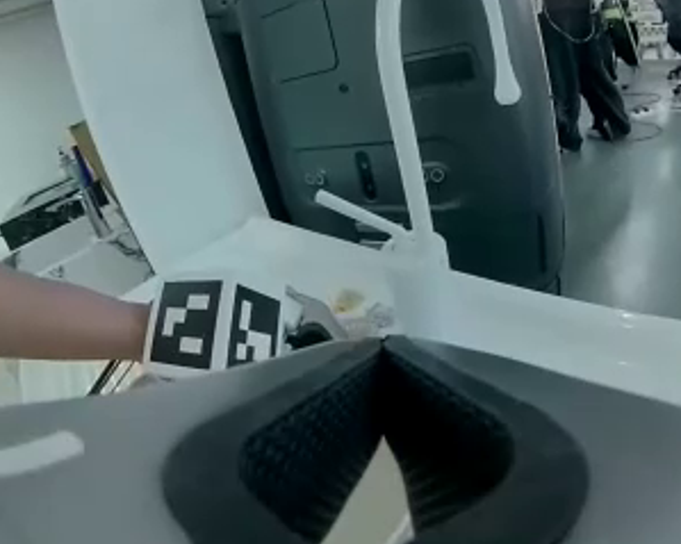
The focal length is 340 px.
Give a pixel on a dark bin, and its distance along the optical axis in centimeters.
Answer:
(363, 64), 44.0 centimeters

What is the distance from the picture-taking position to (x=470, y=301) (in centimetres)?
33.2

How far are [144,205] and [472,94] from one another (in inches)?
22.17

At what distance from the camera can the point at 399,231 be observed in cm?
27.5

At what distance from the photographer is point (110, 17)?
40.0 centimetres

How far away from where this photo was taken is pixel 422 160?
49.3 cm

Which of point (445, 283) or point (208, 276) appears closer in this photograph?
point (208, 276)

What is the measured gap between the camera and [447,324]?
30.1 cm

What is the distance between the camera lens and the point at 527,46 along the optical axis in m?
0.39

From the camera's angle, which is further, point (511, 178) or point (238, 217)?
point (238, 217)

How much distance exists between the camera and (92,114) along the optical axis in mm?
461

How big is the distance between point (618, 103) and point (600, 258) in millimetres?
1357

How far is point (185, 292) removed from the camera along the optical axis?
217 mm

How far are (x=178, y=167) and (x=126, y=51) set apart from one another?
0.21m

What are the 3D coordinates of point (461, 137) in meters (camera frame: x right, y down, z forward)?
(0.174, -0.188, 0.447)

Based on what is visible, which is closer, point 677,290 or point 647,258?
point 677,290

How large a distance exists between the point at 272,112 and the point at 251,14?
186mm

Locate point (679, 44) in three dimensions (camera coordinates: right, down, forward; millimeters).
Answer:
(2921, -1742, 1650)
